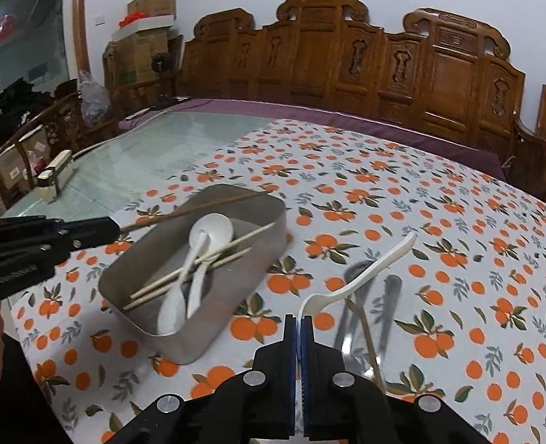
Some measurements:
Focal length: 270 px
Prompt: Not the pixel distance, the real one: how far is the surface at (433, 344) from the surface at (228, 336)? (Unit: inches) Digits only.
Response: 7.9

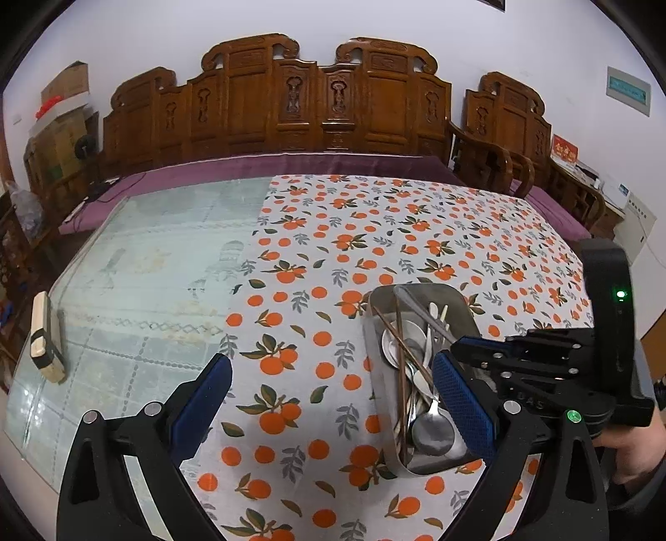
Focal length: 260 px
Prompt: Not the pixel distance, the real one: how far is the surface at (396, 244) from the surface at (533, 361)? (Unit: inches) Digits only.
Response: 12.5

